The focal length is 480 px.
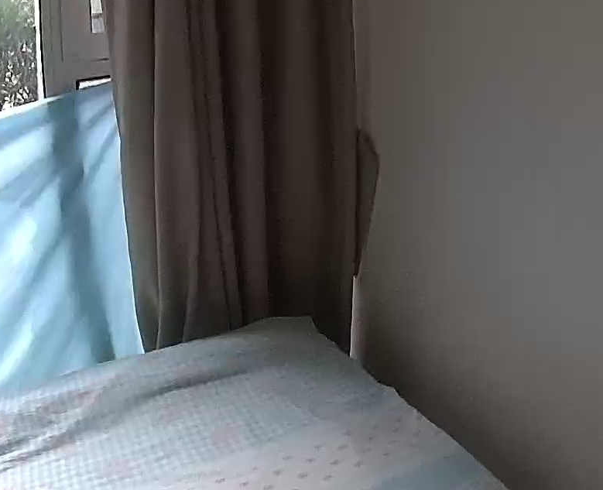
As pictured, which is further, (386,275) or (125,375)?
(386,275)

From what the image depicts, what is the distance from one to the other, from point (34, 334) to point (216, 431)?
615mm

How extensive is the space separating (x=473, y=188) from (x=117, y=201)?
788mm

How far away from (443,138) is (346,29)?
1.228 feet

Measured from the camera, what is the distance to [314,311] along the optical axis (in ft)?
4.107

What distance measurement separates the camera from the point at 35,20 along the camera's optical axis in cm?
94.8

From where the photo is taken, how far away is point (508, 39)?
0.710m

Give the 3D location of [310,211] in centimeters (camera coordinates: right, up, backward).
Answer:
(2.4, 8.4, -119.0)

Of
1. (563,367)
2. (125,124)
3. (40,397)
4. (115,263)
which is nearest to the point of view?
(563,367)

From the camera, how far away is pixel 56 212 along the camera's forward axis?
3.420ft

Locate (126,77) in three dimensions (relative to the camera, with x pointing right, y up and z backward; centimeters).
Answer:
(-35.1, 36.9, -91.4)

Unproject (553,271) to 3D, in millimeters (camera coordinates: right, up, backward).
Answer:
(416, -23, -712)

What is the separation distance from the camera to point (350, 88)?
1.105 metres

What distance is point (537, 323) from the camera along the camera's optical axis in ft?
2.463

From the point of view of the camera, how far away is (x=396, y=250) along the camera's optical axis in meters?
1.086

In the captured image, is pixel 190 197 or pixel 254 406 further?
pixel 190 197

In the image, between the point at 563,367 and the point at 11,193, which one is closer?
the point at 563,367

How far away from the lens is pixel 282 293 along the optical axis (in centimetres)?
122.5

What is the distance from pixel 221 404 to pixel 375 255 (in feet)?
1.738

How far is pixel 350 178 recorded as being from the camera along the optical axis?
1158 mm

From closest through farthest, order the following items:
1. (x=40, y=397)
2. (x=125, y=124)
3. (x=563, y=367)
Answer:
(x=563, y=367) < (x=40, y=397) < (x=125, y=124)

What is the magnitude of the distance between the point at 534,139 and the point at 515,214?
0.139 meters

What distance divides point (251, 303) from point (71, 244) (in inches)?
18.87
